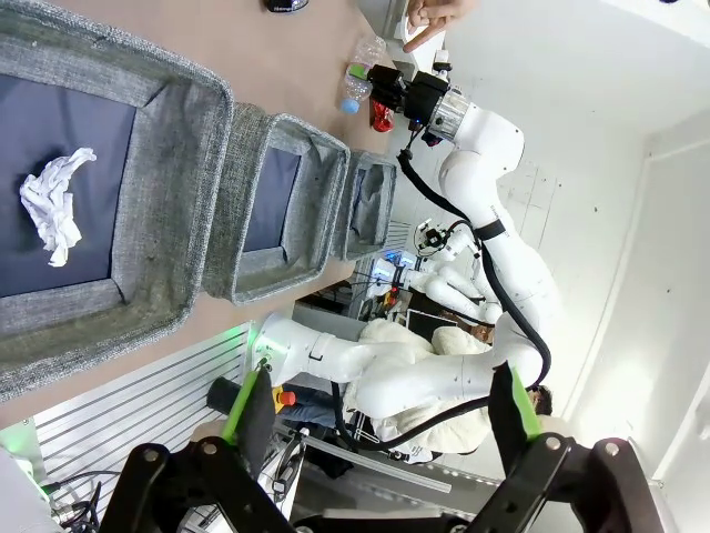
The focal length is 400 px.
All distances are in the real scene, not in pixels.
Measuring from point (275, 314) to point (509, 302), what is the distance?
60.9cm

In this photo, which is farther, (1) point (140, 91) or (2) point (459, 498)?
(2) point (459, 498)

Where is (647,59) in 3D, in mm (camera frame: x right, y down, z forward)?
(1781, -1311, 1758)

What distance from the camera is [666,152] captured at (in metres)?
2.617

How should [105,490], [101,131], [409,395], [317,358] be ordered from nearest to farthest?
[101,131] < [105,490] < [409,395] < [317,358]

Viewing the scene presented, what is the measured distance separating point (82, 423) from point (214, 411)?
1.388ft

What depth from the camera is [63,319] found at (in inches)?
11.00

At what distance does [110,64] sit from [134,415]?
57.9cm

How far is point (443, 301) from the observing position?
80.31 inches

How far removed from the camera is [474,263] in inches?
81.34

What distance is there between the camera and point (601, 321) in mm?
3275

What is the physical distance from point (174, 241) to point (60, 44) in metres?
0.206

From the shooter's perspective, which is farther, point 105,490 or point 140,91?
point 105,490

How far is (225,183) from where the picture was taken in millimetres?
400

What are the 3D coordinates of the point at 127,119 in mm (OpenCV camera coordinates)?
(-202, -134, 294)

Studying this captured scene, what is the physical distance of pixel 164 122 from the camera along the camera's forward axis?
325 millimetres

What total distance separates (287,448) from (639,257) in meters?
3.194

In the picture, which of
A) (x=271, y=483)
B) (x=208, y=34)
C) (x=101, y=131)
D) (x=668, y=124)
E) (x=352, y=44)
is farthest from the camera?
(x=668, y=124)

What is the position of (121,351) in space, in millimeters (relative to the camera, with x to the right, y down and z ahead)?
(-182, 61, 269)

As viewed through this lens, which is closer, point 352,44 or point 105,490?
point 105,490

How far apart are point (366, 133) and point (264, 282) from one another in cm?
53.4

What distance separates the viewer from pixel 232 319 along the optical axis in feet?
1.923

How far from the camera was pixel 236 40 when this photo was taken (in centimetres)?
40.0
